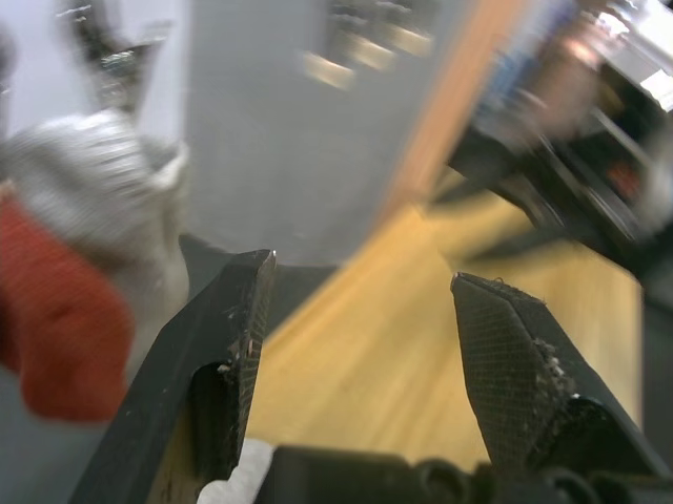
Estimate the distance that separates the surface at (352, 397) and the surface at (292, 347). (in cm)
About 6.2 centimetres, straight-line.

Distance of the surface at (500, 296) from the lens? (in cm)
It's roughly 8.3 centimetres from the lens.

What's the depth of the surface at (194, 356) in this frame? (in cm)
I'd say 6.3 centimetres.

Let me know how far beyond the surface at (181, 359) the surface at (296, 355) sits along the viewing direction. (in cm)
by 26.7 centimetres

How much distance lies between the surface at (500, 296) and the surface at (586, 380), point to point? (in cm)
I get 2.4 centimetres.

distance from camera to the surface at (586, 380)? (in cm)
It's about 6.3 centimetres away.

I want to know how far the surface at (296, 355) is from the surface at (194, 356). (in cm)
Close to 27.5 centimetres.

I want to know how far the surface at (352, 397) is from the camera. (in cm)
It's 31.5 centimetres away.

